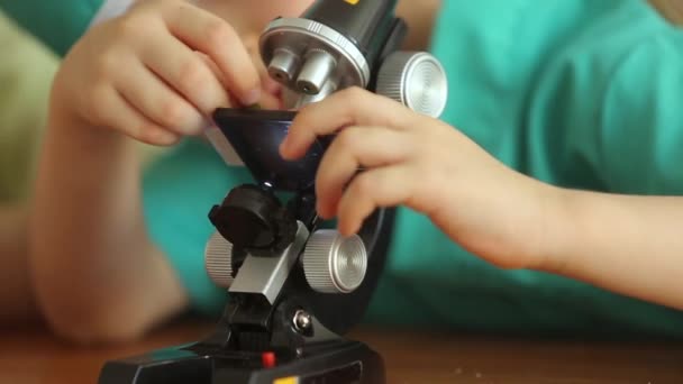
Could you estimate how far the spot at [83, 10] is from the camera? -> 34.6 inches, roughly.
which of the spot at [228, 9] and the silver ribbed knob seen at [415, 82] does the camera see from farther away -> The spot at [228, 9] is the farther one.
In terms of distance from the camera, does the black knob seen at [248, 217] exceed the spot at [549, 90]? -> Nope
